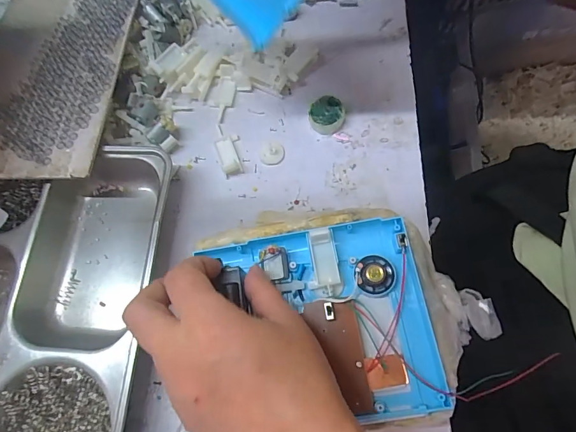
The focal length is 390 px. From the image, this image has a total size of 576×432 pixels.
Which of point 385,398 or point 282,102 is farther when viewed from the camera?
point 282,102

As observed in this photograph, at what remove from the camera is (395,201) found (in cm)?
34.0

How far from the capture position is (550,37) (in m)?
0.795

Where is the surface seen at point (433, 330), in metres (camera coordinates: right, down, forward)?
(0.103, 0.081, 0.273)

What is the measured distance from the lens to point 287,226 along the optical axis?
299mm

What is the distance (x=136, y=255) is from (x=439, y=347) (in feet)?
0.842

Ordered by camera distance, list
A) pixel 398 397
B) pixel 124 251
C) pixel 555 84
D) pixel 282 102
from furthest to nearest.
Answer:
pixel 555 84 > pixel 282 102 > pixel 124 251 > pixel 398 397

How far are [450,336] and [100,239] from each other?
0.986 ft

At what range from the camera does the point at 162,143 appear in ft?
1.176

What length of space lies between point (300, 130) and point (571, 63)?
2.871 feet

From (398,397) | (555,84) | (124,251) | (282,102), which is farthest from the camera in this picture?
(555,84)

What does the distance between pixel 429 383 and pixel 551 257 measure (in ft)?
0.542

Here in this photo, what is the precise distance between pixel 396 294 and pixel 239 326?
13.7 centimetres

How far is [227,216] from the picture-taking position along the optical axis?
348 millimetres

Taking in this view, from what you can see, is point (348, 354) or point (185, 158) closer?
point (348, 354)

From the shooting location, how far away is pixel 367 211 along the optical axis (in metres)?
0.301

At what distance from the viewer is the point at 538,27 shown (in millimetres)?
774

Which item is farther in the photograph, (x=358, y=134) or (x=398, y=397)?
(x=358, y=134)

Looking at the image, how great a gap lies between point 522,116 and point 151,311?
0.971 m

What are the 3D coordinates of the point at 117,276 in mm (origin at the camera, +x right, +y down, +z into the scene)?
(-148, 52, 335)

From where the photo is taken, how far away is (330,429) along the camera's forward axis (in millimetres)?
177

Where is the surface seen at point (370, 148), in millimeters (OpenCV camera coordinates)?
(77, -63, 360)

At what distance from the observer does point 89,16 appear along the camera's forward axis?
0.379 metres
